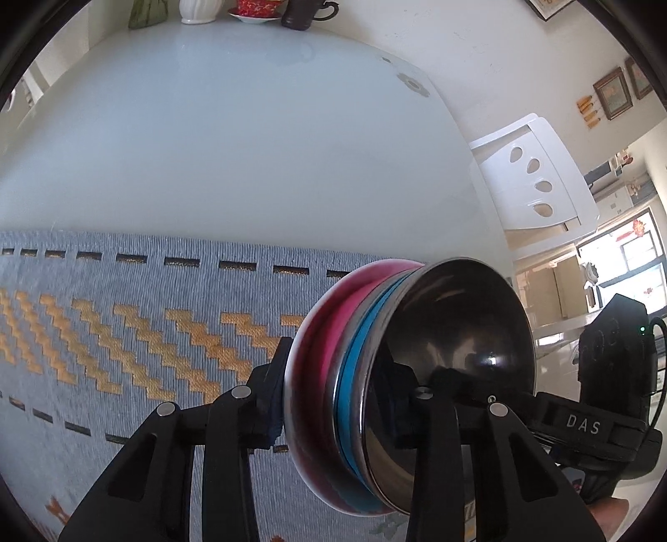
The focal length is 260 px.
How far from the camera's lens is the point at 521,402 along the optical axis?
0.267 feet

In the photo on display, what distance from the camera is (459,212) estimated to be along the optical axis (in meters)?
0.292

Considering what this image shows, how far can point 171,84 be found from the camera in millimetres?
188

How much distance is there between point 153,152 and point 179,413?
0.677 feet

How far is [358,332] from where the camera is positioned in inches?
3.44

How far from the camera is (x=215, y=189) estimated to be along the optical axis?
175 millimetres

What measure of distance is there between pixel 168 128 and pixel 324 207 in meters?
0.170

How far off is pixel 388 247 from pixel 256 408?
0.596 ft

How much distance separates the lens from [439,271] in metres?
0.102

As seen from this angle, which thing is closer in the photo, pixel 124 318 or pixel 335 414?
pixel 335 414

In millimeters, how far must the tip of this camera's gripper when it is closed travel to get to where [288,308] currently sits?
52

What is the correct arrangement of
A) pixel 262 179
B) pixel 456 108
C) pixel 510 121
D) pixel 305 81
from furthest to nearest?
pixel 456 108 → pixel 510 121 → pixel 305 81 → pixel 262 179

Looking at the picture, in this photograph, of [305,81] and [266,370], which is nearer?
[266,370]

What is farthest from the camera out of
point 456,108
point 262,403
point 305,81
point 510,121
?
point 456,108

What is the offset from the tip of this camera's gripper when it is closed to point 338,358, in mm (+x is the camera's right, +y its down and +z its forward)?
(3, -7, -45)

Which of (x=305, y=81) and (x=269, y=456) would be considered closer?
(x=269, y=456)

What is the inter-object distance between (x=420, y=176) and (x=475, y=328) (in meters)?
0.218

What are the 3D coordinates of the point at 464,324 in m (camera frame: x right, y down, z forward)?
(0.075, 0.027, 0.128)

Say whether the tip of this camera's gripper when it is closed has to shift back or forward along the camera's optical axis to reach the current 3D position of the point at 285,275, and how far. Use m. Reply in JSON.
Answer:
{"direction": "forward", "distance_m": 0.047}

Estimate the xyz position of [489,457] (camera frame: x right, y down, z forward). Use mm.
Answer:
(44, 49, 47)

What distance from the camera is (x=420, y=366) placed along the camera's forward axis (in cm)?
13.2

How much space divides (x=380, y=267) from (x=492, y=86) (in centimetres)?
81.2

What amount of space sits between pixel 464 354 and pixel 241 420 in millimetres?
122

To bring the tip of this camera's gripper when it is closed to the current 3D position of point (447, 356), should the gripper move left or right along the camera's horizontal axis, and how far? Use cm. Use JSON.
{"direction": "right", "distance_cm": 6.7}

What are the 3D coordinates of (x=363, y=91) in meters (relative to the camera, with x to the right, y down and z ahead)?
(0.050, -0.280, 0.309)

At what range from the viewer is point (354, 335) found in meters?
0.088

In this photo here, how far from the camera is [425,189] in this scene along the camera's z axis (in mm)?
275
